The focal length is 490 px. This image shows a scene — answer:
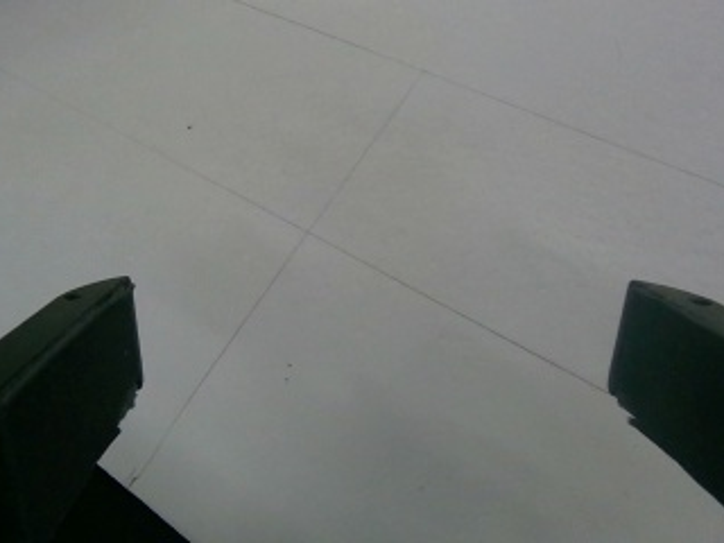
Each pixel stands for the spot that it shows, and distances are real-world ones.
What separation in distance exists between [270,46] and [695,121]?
0.184 metres

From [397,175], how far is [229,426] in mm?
115

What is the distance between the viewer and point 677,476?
156 mm

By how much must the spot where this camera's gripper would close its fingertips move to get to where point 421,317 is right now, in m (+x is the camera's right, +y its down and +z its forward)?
(0.020, 0.010, 0.065)

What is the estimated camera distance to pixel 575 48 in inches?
8.72

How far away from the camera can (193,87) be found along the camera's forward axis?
0.224 meters

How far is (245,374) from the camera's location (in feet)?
0.565

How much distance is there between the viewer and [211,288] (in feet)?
0.607

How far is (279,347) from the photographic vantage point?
17.5 cm

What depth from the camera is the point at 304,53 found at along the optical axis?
0.749 ft

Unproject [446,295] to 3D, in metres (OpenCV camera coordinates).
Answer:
(0.030, 0.009, 0.180)

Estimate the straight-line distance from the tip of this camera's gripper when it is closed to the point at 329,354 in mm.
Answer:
66

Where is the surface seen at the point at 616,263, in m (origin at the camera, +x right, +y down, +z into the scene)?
(0.091, -0.003, 0.182)

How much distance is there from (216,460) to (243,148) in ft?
0.413

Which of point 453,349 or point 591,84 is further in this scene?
point 591,84

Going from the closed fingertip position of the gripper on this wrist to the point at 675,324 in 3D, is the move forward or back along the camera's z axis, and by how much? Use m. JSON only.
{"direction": "back", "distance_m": 0.033}

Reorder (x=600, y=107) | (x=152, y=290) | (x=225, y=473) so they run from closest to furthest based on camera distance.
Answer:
(x=225, y=473)
(x=152, y=290)
(x=600, y=107)

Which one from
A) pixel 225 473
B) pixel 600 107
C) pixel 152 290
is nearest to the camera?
pixel 225 473

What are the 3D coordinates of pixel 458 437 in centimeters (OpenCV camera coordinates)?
(3.1, 5.4, 16.2)

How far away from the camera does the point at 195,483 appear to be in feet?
0.523

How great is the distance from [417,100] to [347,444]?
0.144 metres

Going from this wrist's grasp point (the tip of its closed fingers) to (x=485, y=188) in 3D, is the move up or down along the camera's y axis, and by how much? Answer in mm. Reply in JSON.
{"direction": "up", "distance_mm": 39}

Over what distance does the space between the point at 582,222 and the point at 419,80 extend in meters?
0.092

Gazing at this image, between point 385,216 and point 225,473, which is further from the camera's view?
point 385,216

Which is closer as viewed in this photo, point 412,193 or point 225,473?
point 225,473

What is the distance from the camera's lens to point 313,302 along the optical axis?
0.595ft

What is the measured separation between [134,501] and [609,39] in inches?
10.39
